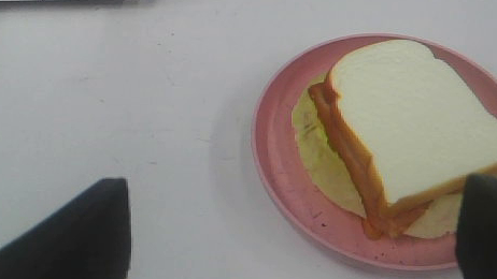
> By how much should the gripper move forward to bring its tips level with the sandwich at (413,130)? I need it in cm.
around 23.3 centimetres
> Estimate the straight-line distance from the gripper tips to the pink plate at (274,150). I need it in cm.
around 29.5 centimetres
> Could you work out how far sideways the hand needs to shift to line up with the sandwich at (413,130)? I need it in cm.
8.8 centimetres right
